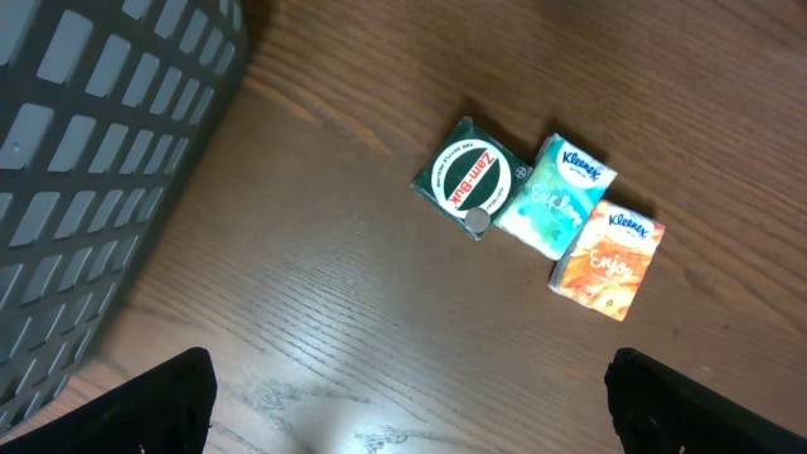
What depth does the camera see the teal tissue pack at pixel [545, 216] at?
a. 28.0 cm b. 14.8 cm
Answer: a
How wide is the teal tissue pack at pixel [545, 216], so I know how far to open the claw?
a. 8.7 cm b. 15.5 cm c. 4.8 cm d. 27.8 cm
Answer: c
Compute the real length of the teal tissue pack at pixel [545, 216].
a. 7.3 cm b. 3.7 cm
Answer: a
